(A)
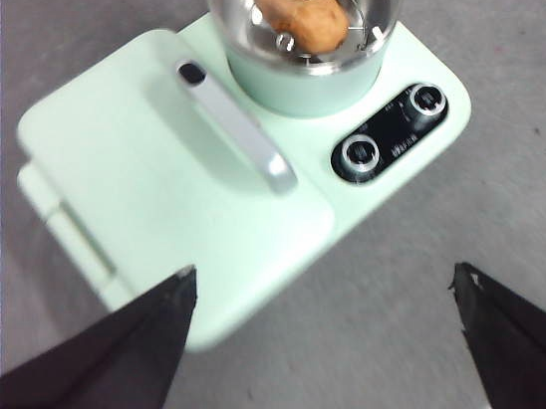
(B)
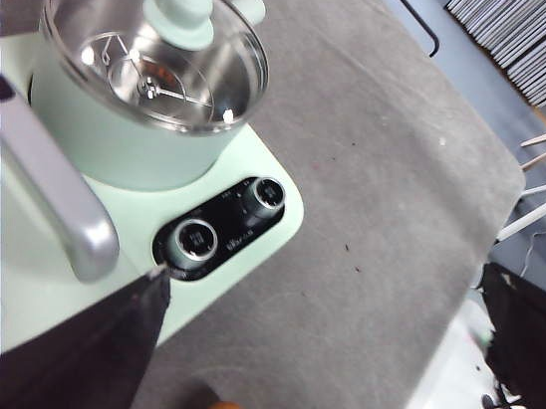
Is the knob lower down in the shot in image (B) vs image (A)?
Yes
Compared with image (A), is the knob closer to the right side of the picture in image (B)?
No
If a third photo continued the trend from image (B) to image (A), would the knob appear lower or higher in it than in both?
Higher
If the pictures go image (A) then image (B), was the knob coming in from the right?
Yes
